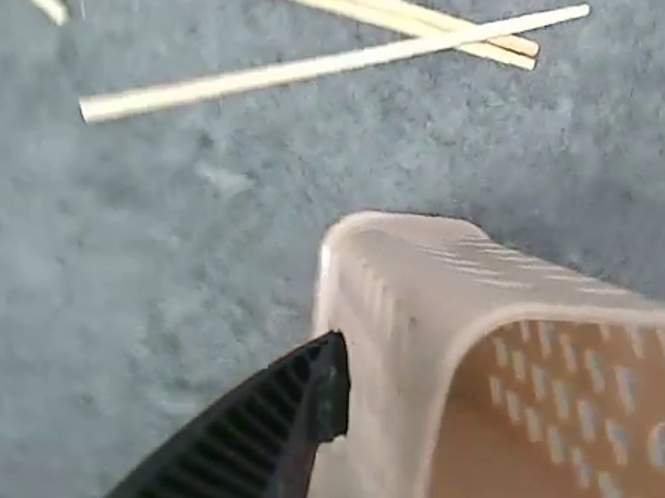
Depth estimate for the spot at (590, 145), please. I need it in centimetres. 27.8cm
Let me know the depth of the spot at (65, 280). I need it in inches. 10.3in
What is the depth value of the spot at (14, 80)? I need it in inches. 9.8in
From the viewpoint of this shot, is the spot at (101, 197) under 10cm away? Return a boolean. false
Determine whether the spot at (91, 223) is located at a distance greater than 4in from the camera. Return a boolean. true
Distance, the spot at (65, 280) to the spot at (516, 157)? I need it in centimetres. 18.1cm
